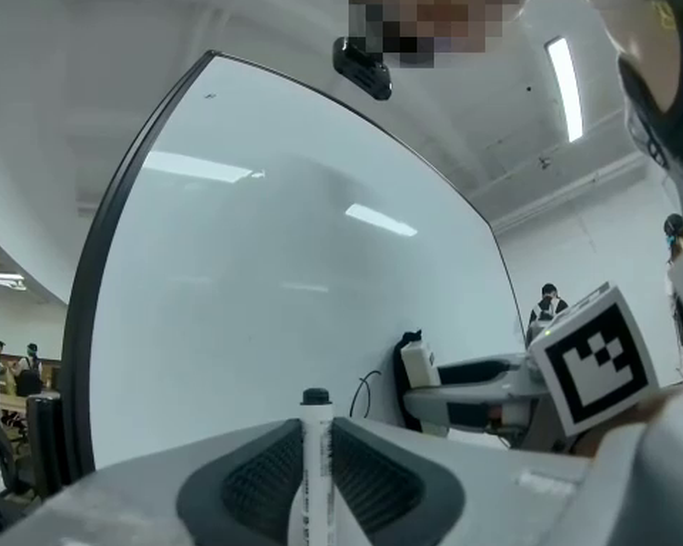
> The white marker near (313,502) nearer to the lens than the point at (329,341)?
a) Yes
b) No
a
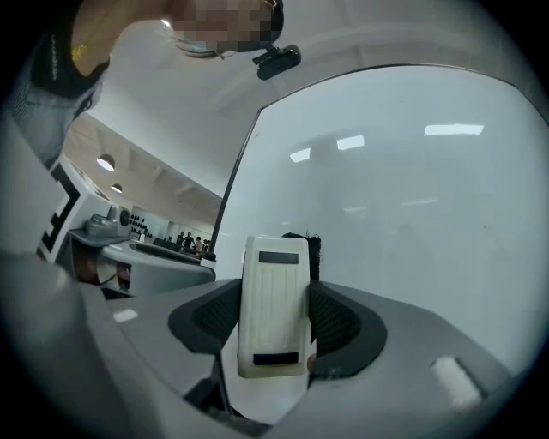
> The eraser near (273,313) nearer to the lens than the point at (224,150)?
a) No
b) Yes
b
